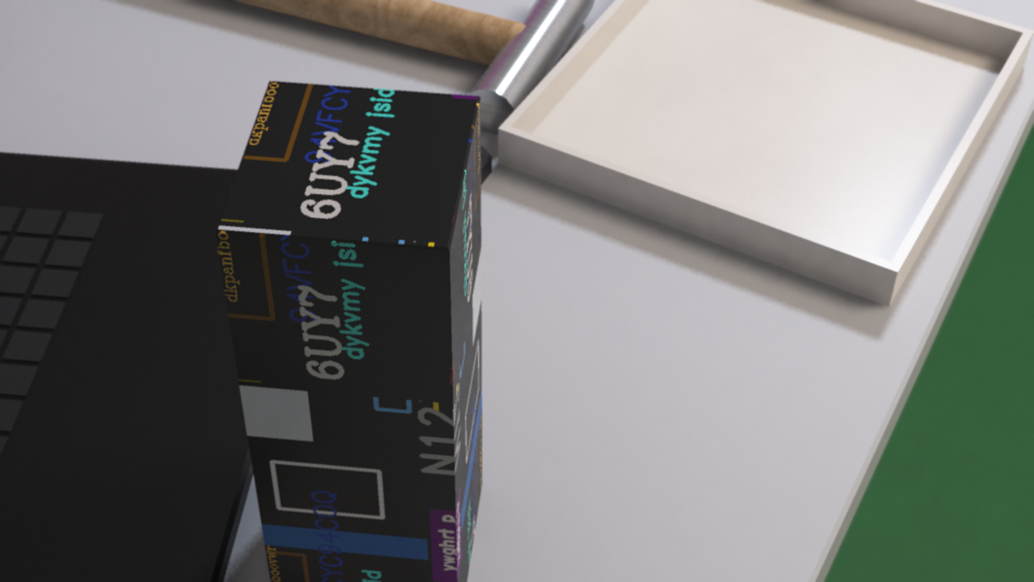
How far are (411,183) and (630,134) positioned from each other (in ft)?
1.09

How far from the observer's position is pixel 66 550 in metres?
0.60

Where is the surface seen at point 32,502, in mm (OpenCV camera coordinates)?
(-184, 80, 613)

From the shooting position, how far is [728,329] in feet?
2.30

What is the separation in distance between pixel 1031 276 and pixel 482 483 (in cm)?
149.3

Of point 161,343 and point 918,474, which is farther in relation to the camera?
point 918,474

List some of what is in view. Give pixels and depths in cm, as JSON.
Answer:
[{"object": "box", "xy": [359, 329], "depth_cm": 48.0}]

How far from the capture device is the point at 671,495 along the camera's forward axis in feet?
2.08

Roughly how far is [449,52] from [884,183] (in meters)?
0.23

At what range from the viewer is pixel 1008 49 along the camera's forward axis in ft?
2.74

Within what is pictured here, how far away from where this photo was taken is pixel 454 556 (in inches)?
21.75

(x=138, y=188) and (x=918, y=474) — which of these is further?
(x=918, y=474)

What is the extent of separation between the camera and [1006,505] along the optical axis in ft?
5.66

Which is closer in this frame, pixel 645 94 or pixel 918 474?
pixel 645 94

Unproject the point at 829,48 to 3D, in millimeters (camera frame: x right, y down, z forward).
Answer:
(163, -127, 846)

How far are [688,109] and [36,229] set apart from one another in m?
0.32

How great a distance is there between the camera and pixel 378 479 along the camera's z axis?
20.78 inches

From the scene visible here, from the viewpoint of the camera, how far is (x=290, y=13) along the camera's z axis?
0.86 meters
